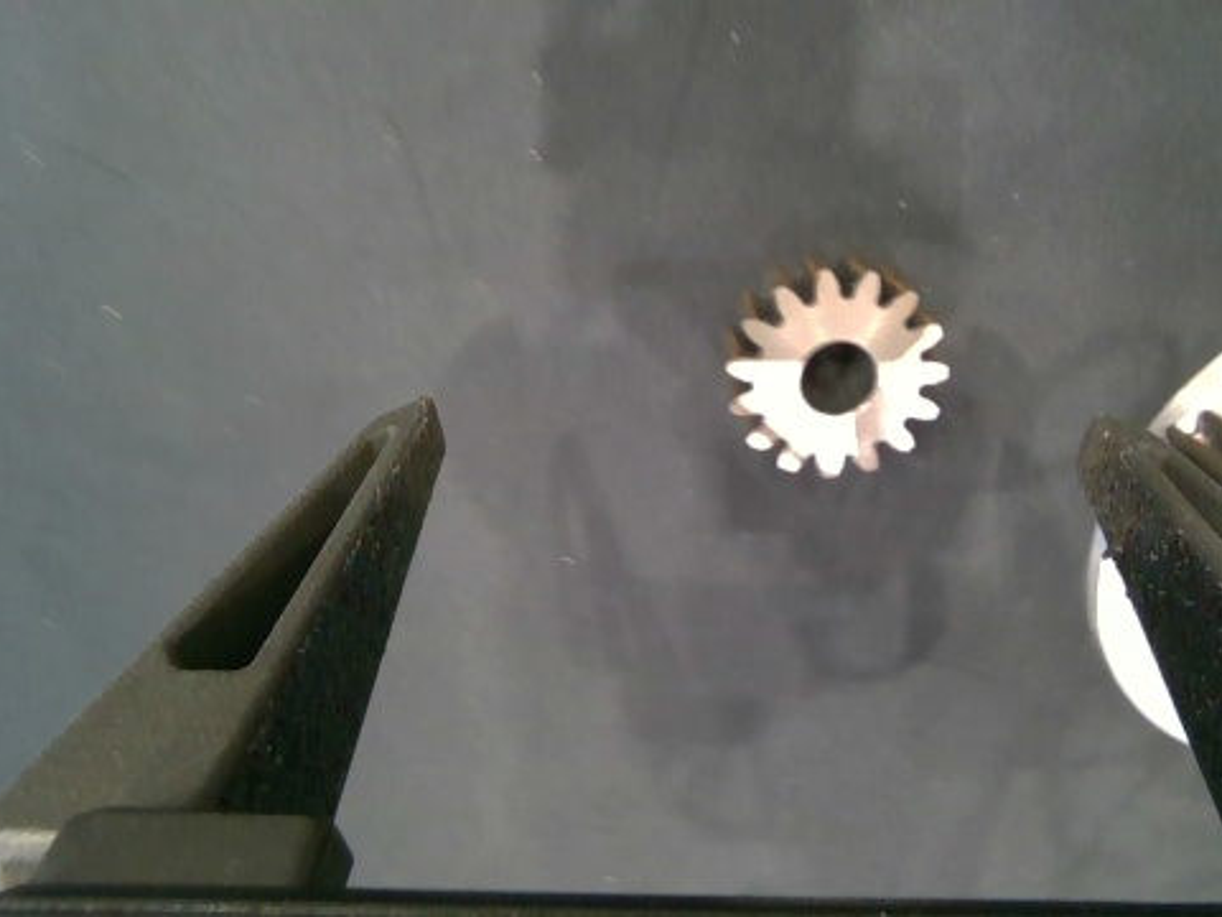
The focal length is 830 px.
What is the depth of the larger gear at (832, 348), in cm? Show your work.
Actual size ≈ 3.9 cm
Edge pixels: (819, 270), (852, 461)
Apparent size = √((852 − 819)² + (461 − 270)²) = 194 px
Depth = focal length × actual size / apparent size = 830 × 3.9 / 194 = 16.7 cm
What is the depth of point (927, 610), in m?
0.215
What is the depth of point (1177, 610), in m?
0.099
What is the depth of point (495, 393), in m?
0.188
